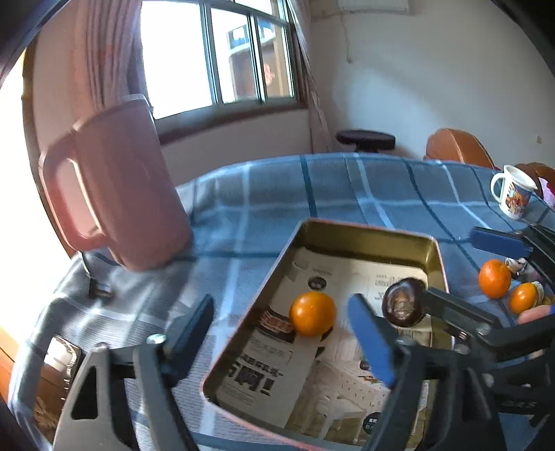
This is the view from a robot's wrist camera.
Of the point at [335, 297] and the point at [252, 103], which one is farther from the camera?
the point at [252, 103]
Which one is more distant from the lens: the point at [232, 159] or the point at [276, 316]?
the point at [232, 159]
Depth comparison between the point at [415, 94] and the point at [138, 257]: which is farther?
the point at [415, 94]
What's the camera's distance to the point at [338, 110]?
2.18 metres
